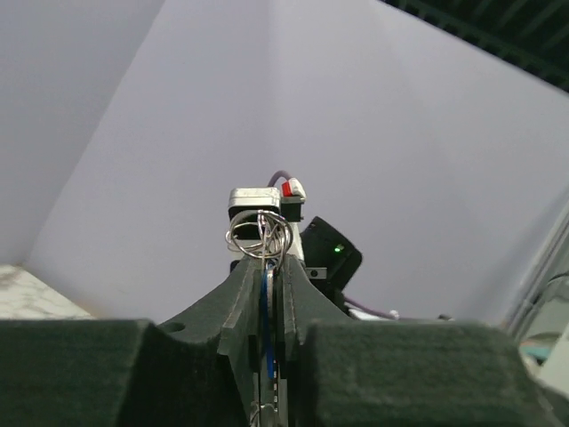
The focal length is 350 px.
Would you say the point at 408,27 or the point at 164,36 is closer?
the point at 408,27

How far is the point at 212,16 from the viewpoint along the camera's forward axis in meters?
0.816

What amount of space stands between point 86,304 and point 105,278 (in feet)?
0.244

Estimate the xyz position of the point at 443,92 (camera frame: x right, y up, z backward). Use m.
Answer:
(0.337, 0.270, -0.749)

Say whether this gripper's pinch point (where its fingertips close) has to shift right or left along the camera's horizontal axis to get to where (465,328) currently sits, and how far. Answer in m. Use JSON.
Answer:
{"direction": "right", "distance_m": 0.024}

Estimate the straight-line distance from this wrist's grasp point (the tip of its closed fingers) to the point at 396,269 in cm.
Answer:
65.9

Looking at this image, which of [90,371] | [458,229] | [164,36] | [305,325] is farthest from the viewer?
[164,36]

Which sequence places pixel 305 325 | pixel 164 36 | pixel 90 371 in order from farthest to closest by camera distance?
pixel 164 36 → pixel 305 325 → pixel 90 371

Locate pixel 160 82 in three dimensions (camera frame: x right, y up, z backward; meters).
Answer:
(-0.305, 0.325, -0.830)

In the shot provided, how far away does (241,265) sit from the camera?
0.124 m

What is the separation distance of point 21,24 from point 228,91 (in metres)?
0.386

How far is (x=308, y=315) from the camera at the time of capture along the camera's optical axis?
0.267ft

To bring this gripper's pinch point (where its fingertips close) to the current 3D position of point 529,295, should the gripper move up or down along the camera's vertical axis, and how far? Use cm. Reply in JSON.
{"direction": "down", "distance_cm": 13.9}

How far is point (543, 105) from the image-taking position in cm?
72.5

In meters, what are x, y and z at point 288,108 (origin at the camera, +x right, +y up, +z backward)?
(0.002, 0.249, -0.791)

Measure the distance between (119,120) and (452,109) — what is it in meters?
0.771

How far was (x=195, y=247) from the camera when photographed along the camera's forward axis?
815 millimetres

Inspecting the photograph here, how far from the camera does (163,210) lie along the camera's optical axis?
82.7cm

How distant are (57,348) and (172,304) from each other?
884mm

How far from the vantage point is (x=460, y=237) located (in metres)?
0.740

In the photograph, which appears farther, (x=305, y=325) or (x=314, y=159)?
(x=314, y=159)

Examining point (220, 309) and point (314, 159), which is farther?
point (314, 159)

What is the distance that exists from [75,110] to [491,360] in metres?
0.918

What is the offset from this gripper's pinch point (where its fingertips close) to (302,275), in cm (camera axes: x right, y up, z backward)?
(1.2, 0.0, 3.6)

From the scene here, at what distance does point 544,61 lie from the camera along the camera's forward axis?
228.1cm

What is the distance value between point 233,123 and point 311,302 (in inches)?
30.23

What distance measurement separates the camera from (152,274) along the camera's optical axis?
826 millimetres
